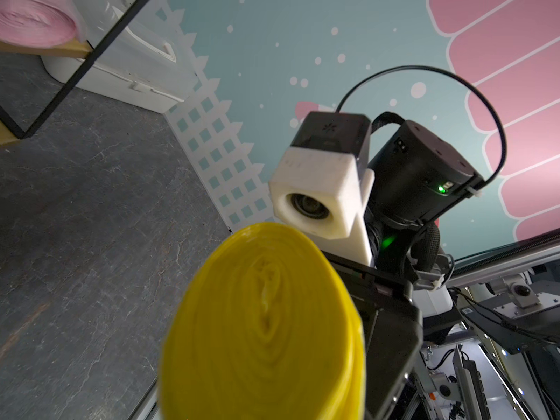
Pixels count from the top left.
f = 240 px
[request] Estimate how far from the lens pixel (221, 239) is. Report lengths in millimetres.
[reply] 582 millimetres
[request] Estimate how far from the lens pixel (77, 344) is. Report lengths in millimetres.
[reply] 260 millimetres
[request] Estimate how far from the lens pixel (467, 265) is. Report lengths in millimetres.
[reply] 597 millimetres
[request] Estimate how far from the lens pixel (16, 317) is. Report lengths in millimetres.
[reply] 226 millimetres
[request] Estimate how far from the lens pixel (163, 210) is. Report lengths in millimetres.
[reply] 449 millimetres
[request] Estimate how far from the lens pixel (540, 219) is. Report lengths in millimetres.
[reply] 542 millimetres
